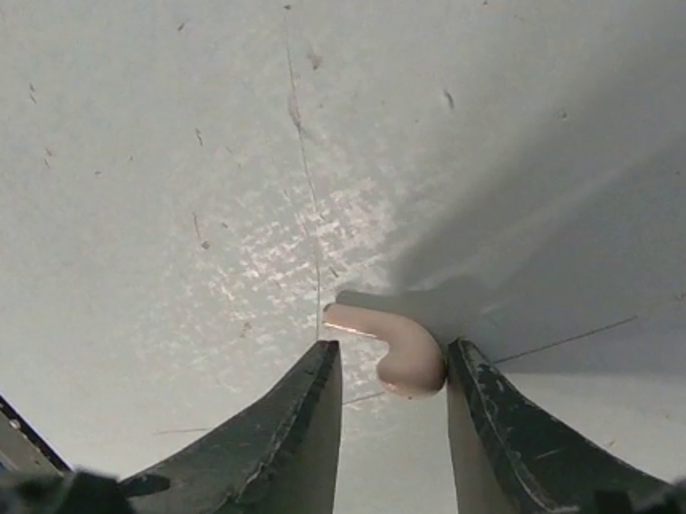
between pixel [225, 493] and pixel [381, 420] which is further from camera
Pixel [381, 420]
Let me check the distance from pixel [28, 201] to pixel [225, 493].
About 16.0 cm
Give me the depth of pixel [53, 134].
About 18.0 cm
